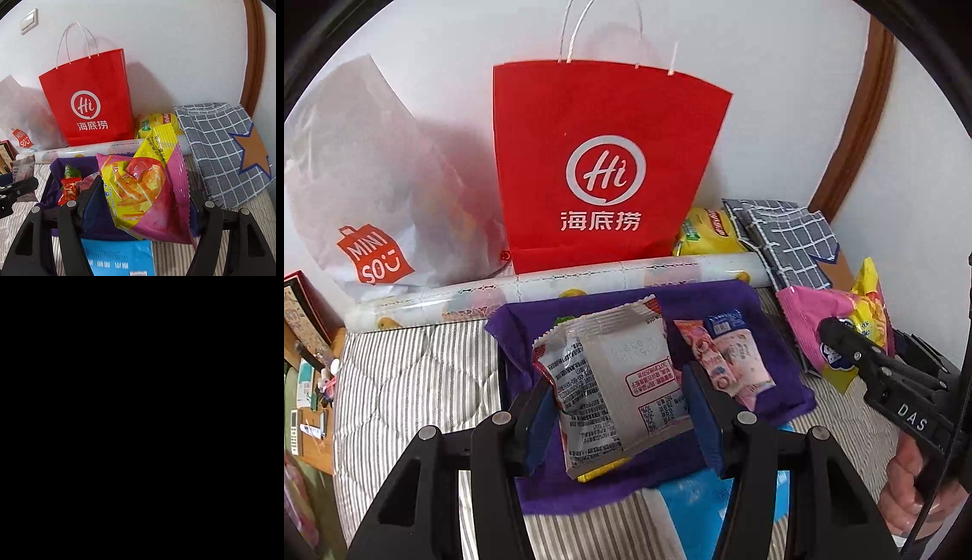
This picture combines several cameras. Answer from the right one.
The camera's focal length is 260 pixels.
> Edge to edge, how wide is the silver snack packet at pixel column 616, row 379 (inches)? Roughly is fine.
around 2 inches
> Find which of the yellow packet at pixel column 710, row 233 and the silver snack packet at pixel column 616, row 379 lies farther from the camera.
the yellow packet
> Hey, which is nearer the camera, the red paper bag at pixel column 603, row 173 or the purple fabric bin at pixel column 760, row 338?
the red paper bag
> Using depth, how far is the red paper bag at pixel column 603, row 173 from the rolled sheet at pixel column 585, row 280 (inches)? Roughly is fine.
around 5 inches
